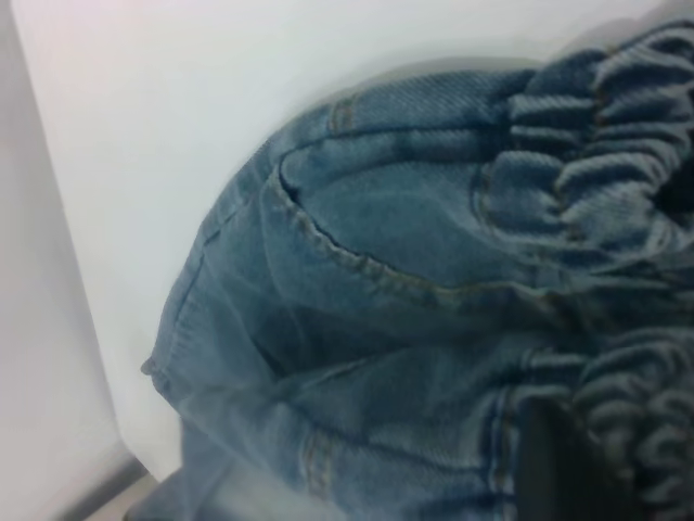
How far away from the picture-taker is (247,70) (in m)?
0.28

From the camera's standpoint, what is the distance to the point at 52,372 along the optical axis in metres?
0.81

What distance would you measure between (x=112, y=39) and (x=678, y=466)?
32.4 cm

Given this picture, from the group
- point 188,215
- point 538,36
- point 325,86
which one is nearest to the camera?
point 538,36

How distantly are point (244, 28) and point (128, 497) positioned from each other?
1063 mm

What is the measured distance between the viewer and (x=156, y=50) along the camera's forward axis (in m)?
0.31

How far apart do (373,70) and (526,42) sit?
6.0cm

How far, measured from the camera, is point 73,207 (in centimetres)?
53.2

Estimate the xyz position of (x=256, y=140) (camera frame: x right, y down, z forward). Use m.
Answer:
(-0.038, -0.057, 0.297)

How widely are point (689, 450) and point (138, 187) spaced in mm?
371

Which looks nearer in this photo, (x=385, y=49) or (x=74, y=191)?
(x=385, y=49)

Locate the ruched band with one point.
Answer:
(607, 142)

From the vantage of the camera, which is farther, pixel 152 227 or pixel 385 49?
pixel 152 227

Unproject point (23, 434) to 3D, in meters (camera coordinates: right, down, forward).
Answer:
(-0.413, 0.219, 0.865)

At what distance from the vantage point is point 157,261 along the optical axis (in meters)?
0.46

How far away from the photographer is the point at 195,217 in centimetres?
38.3

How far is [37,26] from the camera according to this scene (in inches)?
15.34

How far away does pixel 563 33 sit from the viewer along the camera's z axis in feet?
0.57
